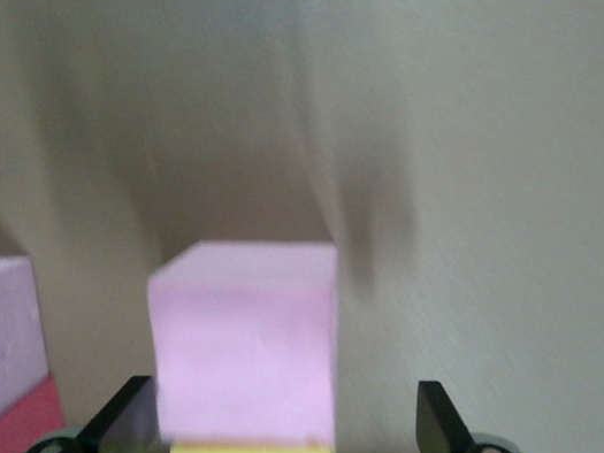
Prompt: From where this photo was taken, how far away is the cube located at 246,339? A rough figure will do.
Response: Close to 6 in.

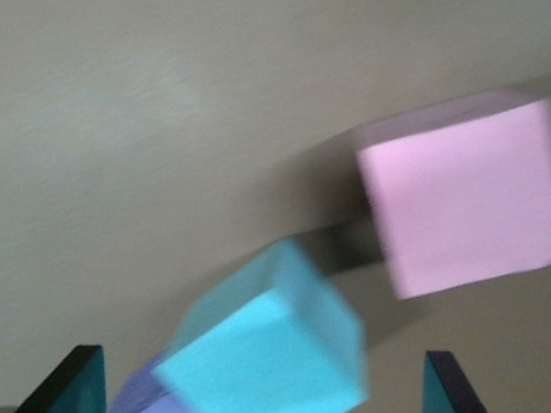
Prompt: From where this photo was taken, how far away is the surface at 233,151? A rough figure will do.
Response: Close to 10 in.

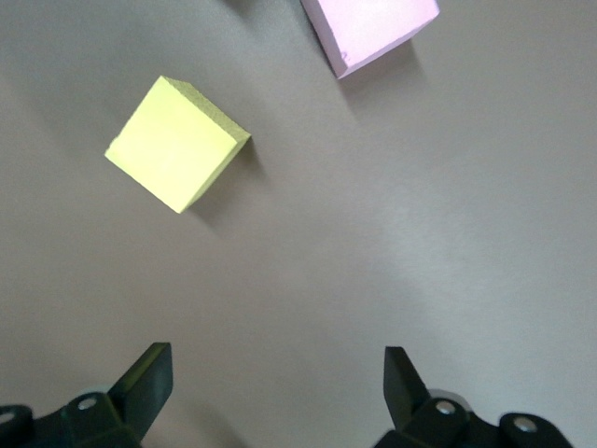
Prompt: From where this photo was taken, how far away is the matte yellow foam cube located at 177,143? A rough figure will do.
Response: Close to 9 in.

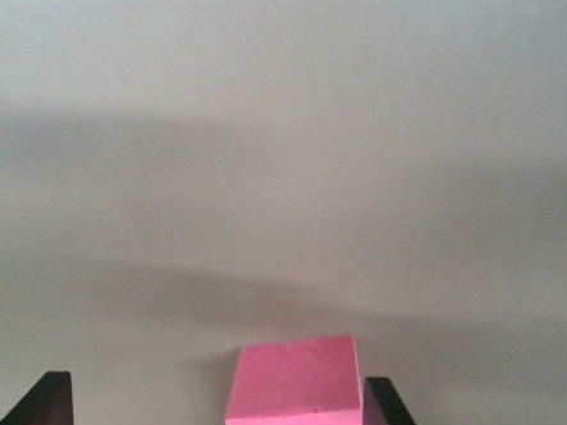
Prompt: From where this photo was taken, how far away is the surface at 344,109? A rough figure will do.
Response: Close to 9 in.

